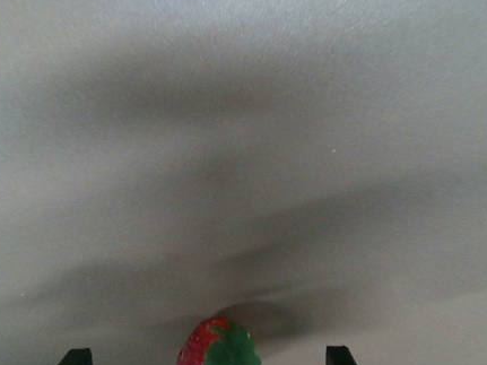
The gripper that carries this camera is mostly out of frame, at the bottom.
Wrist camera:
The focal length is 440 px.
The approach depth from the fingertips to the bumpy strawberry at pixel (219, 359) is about 2.1 centimeters.
